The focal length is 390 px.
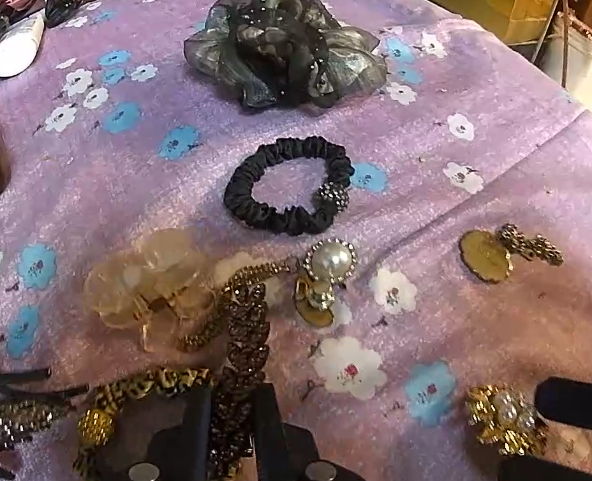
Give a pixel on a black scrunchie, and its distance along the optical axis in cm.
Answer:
[287, 186], 17.1 cm

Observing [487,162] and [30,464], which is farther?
[487,162]

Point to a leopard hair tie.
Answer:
[130,393]

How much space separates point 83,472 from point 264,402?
0.228 feet

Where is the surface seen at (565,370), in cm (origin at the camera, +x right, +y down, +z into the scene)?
(11.7, 4.8, 13.0)

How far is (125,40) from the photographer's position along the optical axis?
0.253 meters

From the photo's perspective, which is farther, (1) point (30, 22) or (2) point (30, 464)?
(1) point (30, 22)

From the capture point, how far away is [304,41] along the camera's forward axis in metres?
0.173

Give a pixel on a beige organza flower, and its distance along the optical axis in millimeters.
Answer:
[147,281], 130 millimeters

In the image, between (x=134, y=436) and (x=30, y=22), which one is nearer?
(x=134, y=436)

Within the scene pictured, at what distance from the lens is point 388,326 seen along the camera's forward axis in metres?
0.139

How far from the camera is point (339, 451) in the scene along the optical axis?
114 millimetres

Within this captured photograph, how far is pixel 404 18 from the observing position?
10.54 inches

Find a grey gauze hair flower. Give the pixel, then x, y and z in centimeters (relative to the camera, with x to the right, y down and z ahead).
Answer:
(287, 44), at (-0.1, -9.3, 16.9)

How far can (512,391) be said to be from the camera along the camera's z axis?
115 millimetres

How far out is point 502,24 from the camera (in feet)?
4.342

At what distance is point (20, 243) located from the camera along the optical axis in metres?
0.152

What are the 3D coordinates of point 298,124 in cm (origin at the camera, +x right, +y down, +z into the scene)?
(0.2, -5.9, 19.3)

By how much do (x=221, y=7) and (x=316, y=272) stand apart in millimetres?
163

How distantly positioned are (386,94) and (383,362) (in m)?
0.152

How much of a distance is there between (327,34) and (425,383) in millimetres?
172
